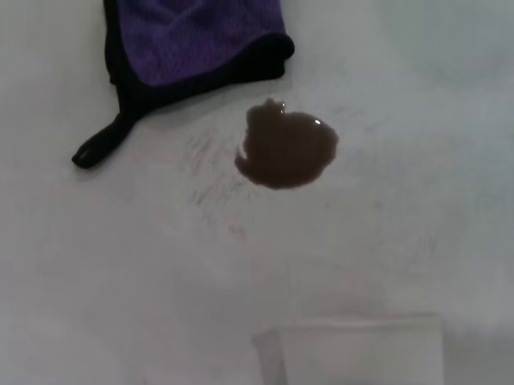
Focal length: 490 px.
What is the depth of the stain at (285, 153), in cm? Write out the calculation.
True span: about 5.3 cm
Opposite edges: (275, 188), (298, 112)
Span in the image = sqrt((298 - 275)^2 + (188 - 112)^2) = 79 px
Depth = focal length * true span / span in the image = 490 * 5.3 / 79 = 32.9 cm
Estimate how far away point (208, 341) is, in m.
0.28
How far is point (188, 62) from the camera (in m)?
0.31
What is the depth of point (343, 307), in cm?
27.3
